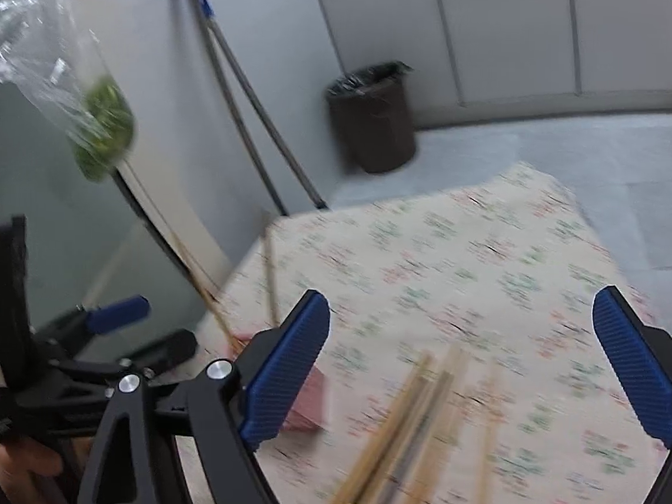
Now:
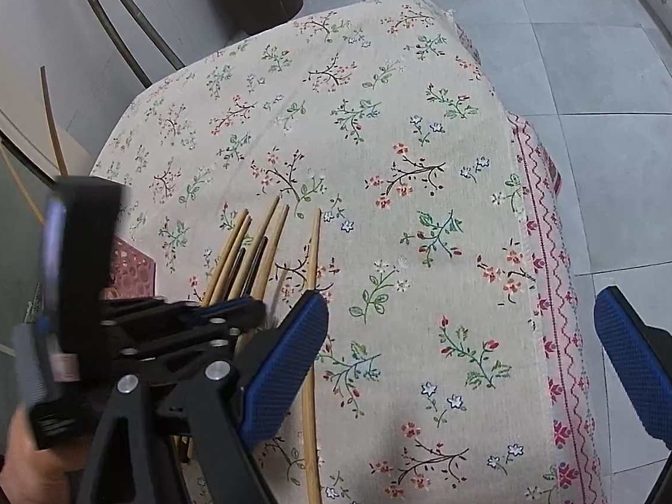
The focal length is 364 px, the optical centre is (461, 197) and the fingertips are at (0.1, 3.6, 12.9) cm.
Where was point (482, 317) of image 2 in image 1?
[617, 429]
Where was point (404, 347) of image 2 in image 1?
[559, 450]
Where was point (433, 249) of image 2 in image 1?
[584, 387]
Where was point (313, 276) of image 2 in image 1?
[490, 404]
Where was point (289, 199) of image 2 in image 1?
[467, 346]
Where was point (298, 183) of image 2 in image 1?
[474, 334]
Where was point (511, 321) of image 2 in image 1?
[636, 432]
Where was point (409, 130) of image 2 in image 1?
[561, 301]
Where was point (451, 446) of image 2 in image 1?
out of view
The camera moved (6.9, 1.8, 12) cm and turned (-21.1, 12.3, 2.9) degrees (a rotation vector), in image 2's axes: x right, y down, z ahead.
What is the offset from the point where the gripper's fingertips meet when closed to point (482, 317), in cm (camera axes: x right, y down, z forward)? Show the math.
Same point in image 1: (617, 429)
Lens distortion: too large to triangulate
Depth: about 21.7 cm
Right of the camera: about 1.3 cm
Down from the camera: about 7.5 cm
From the fingertips = (right, down, depth) - fingertips = (1.3, 7.5, 21.7) - (0.1, 3.6, 12.9) = (1.2, 3.9, 8.8) cm
Between the fingers? no
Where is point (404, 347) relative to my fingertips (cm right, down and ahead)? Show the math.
Same point in image 1: (559, 450)
Lens distortion: too large to triangulate
Depth: about 21.4 cm
Right of the camera: about -3.6 cm
Down from the camera: about 9.5 cm
From the fingertips = (right, down, depth) - fingertips = (-3.6, 9.5, 21.4) - (0.1, 3.6, 12.9) = (-3.7, 5.9, 8.5) cm
Between the fingers? no
